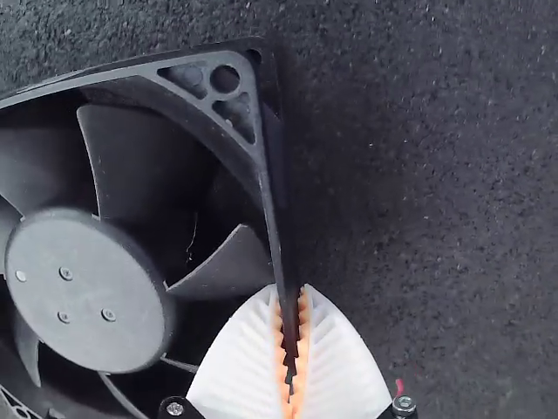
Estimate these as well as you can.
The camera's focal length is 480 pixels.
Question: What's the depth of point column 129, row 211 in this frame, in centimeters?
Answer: 8.6

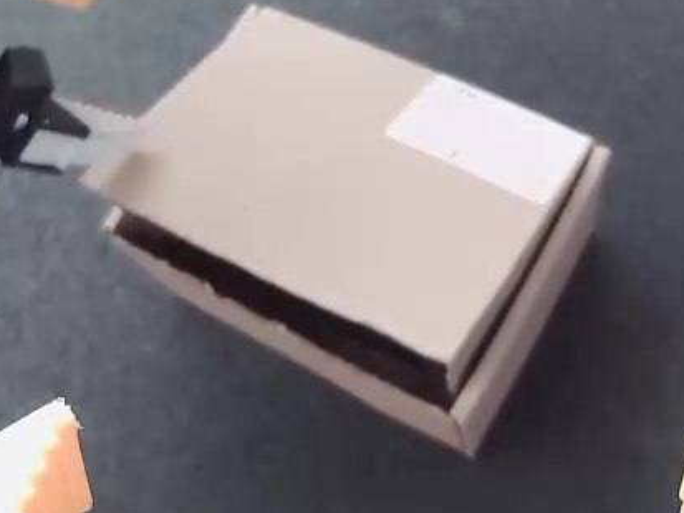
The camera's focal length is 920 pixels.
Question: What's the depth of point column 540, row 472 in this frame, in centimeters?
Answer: 39.6

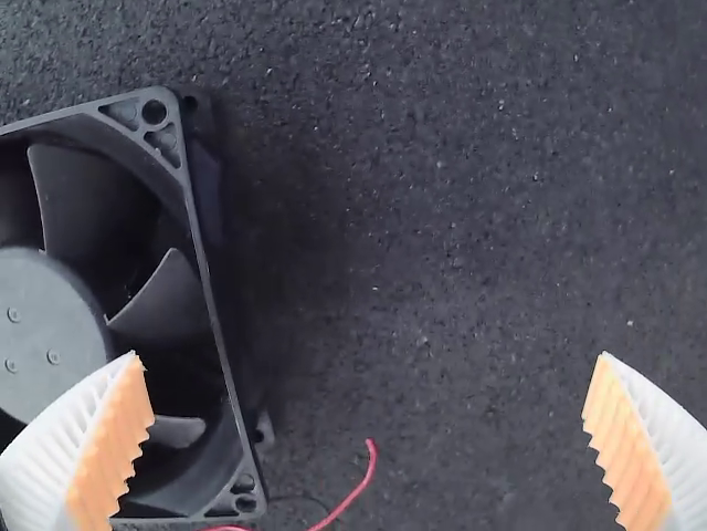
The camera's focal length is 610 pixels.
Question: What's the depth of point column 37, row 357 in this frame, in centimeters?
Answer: 11.1

